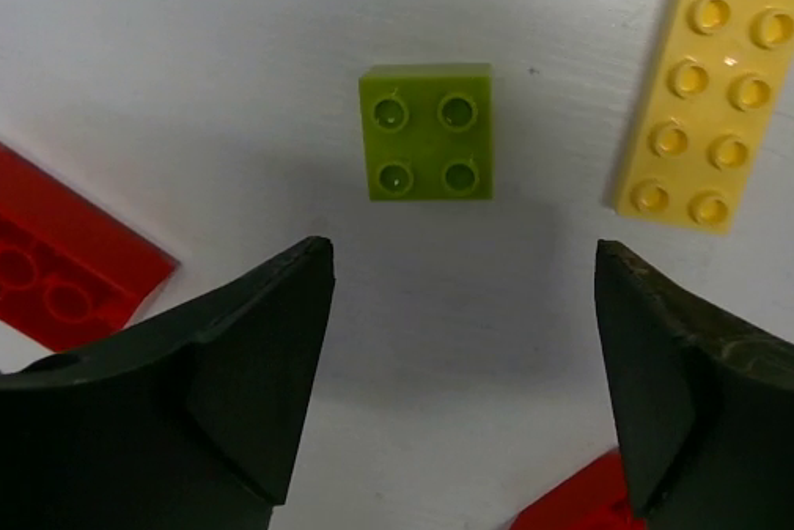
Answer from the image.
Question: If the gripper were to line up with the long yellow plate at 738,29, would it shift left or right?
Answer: Right.

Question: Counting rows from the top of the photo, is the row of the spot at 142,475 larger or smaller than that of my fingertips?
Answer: Larger.

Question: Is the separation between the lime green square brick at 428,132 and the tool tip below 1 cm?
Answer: Nope.

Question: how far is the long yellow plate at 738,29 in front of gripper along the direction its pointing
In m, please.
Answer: 0.043 m.

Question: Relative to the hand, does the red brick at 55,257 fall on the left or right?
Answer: Left.

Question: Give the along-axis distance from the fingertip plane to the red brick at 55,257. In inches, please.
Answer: 0.2 in.

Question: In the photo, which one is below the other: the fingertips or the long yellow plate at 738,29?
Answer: The fingertips.

